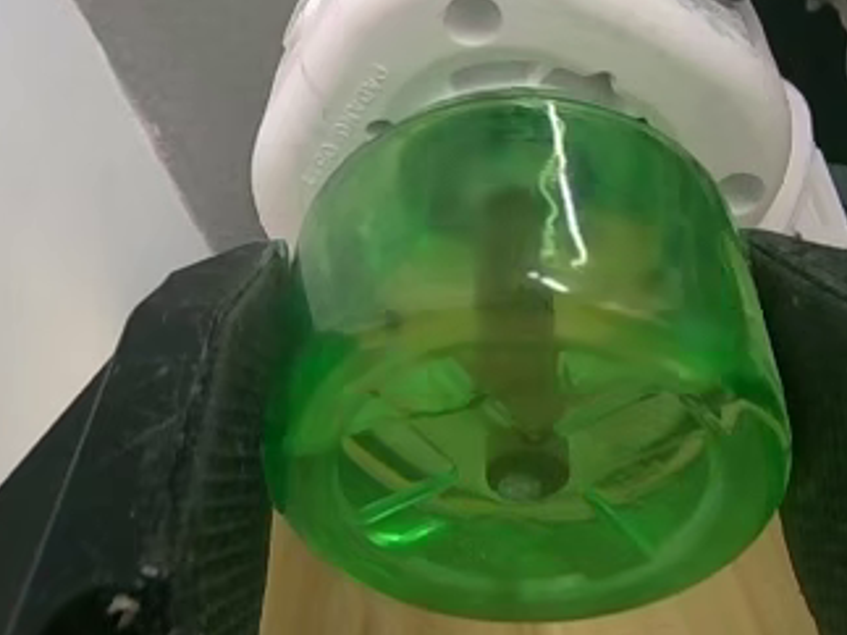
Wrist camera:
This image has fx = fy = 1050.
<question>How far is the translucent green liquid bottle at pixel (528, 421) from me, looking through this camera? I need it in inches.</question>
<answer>3.3 in</answer>
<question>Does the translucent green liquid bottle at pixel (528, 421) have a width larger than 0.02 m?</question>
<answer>yes</answer>
